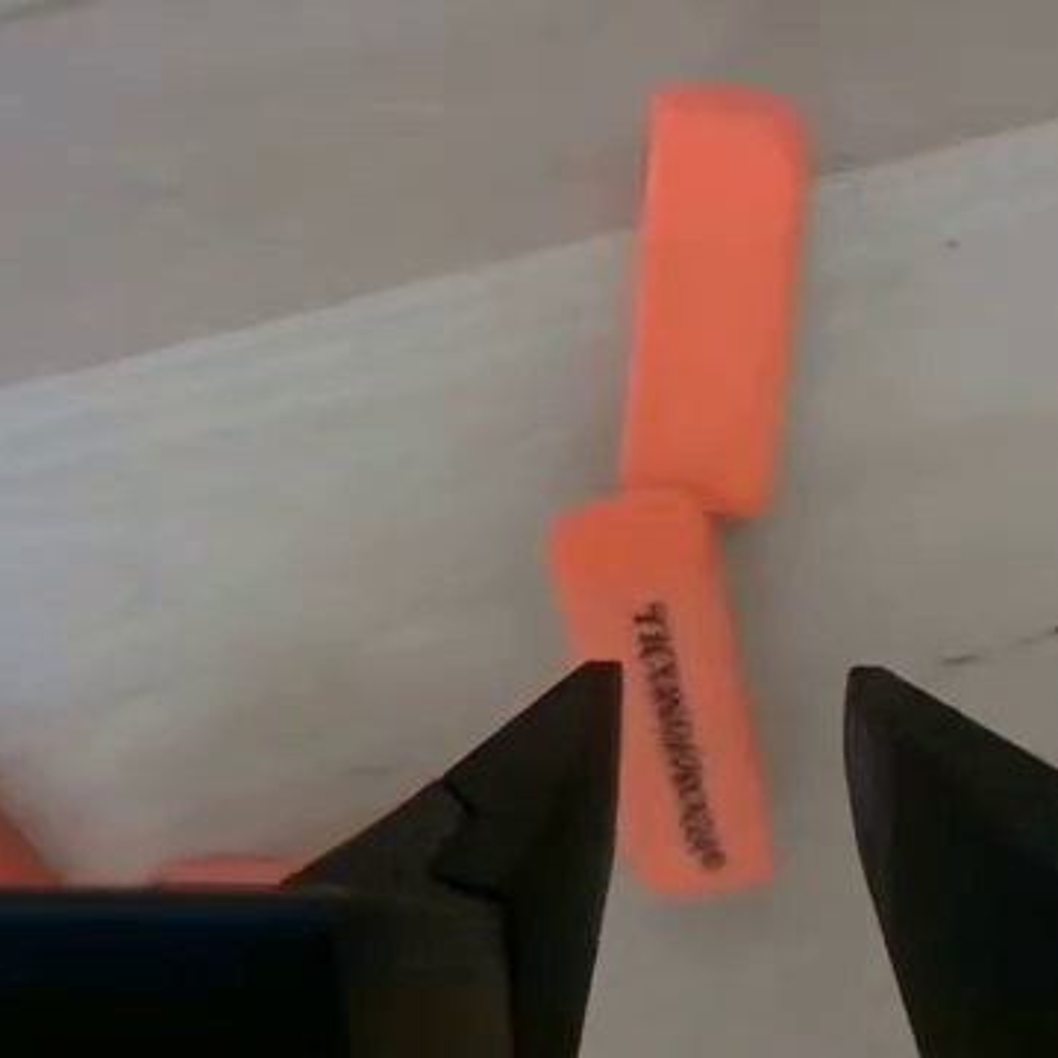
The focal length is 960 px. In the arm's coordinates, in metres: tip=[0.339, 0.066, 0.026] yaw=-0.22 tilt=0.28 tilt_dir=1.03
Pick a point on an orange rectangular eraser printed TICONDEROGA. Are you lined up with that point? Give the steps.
Orange rectangular eraser printed TICONDEROGA: at (636, 545)
Going straight down, the gripper lands at: (705, 670)
Offset right in the image ≈ -0.009 m
Offset up in the image ≈ 0.016 m
Image right, in the arm's axes = (cos(yaw), sin(yaw)) = (cos(-0.22), sin(-0.22)) = (0.976, -0.218)
Image up, in the arm's axes = (-sin(yaw), cos(yaw)) = (0.218, 0.976)
Move = offset right × image right + offset up × image up = -0.009 × (0.976, -0.218) + 0.016 × (0.218, 0.976) = (-0.005, 0.018) m
Target = tip + move = (0.339, 0.066) + (-0.005, 0.018) = (0.334, 0.084) m
Distance to move = √((-0.005)² + 0.018²) = 0.019 m
Lined up (within 0.02 m)? 0.019 < 0.02, so yes
